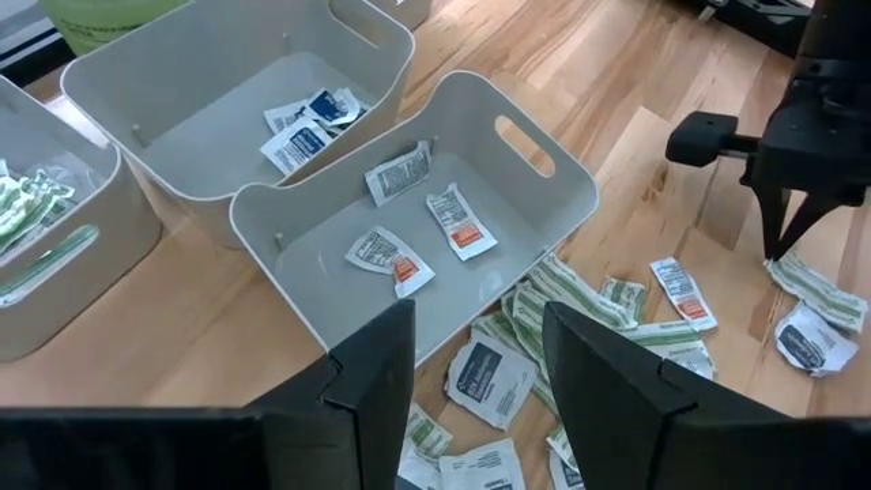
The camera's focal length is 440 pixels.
- With pixel columns counted from the left edge, is the centre column minus the strip's column negative or positive?
= negative
- Viewing the camera frame correctly, on which side of the gripper is the strip, right or left?
= right
